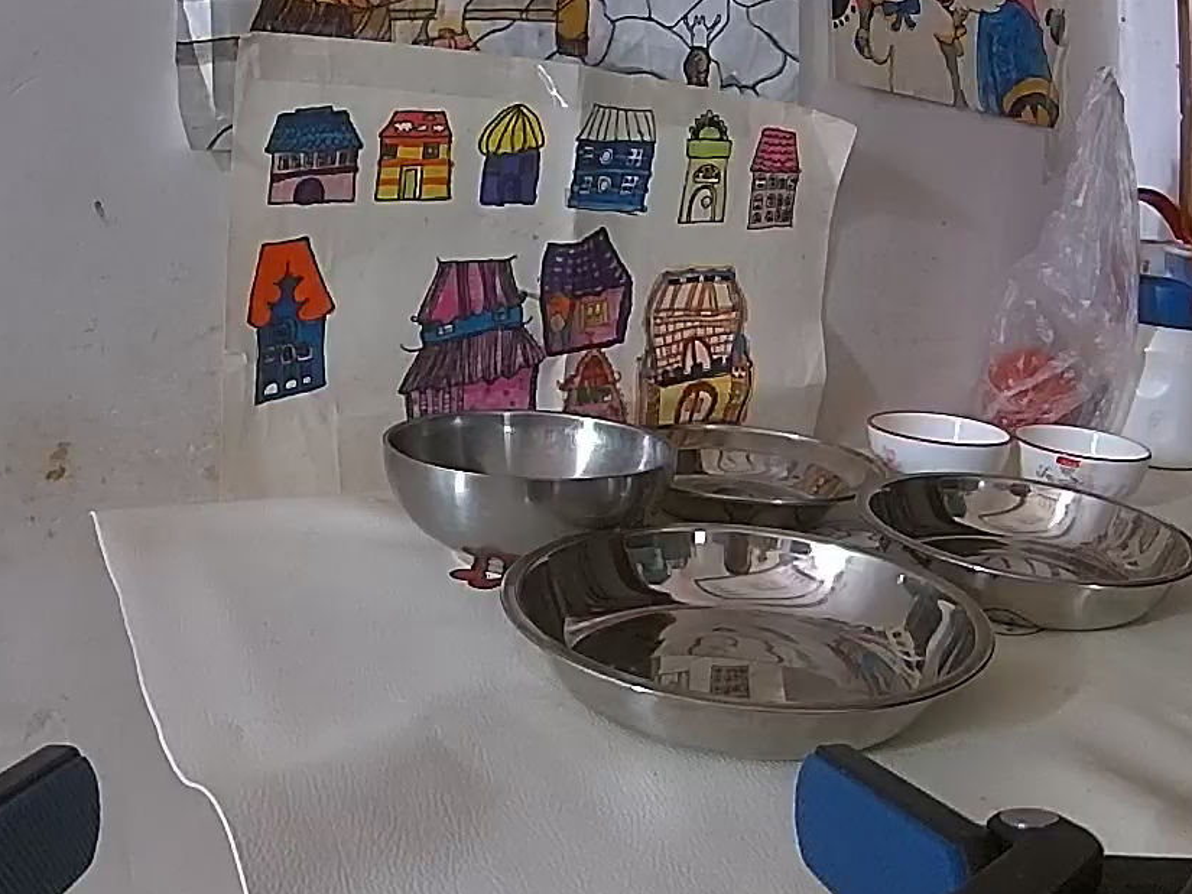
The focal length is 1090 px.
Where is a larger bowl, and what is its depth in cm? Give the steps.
Pixel: (478, 481)
Edges: (389, 483), (665, 483)
Size in the image = 665 − 389 = 276 px
Actual size ≈ 11.1 cm
Depth = focal length × actual size ÷ size in the image = 1090 × 11.1 ÷ 276 = 43.8 cm
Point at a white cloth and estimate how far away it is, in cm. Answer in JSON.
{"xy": [463, 860], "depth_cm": 25.4}
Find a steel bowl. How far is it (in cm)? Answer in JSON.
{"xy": [720, 637], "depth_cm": 36.9}
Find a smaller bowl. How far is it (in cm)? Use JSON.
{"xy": [1121, 455], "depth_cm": 56.5}
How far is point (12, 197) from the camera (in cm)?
46.2
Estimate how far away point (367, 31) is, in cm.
50.4
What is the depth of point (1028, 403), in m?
0.660
